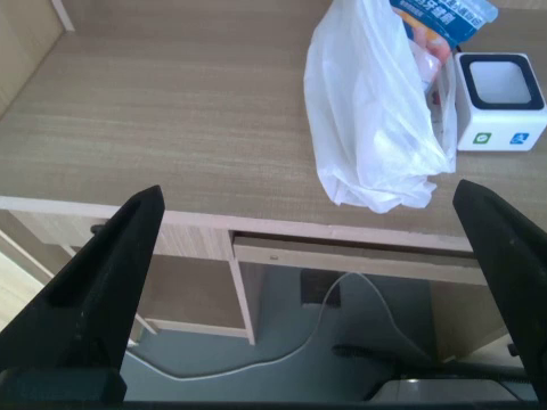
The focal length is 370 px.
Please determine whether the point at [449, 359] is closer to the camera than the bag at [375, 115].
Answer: nope
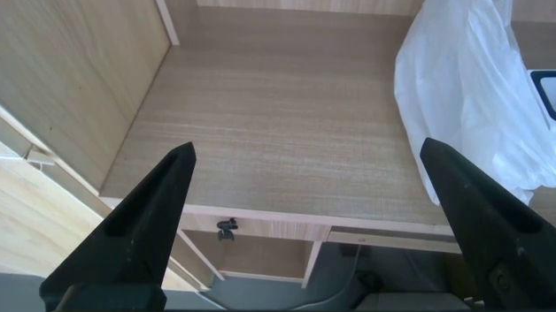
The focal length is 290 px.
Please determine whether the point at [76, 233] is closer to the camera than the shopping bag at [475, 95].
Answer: nope
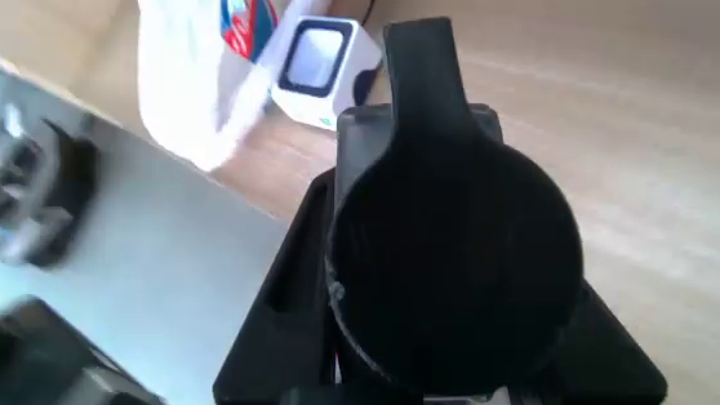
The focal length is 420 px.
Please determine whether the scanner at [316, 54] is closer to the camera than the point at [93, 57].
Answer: yep
